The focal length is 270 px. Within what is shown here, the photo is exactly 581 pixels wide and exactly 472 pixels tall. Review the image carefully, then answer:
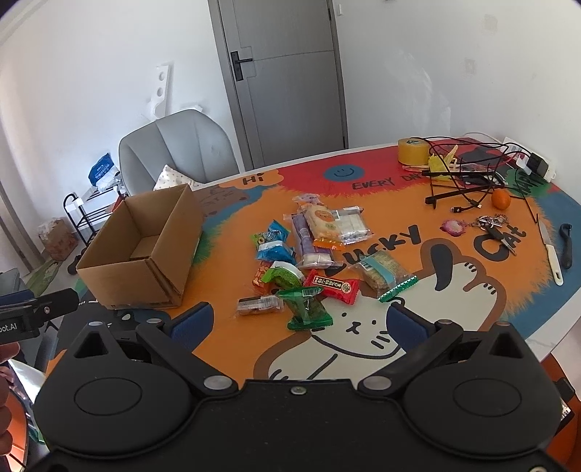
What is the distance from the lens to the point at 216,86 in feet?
5.431

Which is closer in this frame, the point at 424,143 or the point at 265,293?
the point at 265,293

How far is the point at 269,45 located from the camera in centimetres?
155.8

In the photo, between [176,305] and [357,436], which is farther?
[176,305]

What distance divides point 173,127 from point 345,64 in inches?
53.38

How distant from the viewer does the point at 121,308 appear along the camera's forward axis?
350 millimetres

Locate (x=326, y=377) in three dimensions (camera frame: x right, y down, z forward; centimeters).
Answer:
(2.9, 14.3, 25.5)

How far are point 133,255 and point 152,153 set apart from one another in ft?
2.086

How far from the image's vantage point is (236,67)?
1604mm

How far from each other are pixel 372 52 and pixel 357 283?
4.861 ft

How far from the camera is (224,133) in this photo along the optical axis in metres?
1.006

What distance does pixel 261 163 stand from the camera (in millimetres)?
2099

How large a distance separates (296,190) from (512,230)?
43.9 centimetres

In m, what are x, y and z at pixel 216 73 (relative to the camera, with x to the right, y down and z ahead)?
(-0.576, -1.172, 1.598)

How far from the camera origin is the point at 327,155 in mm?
700

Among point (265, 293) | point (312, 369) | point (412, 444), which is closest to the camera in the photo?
point (412, 444)

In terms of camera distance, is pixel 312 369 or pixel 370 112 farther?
pixel 370 112

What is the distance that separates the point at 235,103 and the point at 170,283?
180.0 centimetres

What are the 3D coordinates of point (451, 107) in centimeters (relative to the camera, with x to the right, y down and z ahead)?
(58.4, -50.5, 82.6)

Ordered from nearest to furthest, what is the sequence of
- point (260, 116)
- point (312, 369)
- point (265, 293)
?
1. point (312, 369)
2. point (265, 293)
3. point (260, 116)

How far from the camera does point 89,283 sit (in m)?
0.311

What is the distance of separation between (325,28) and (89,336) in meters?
2.175

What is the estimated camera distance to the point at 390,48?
1054 mm
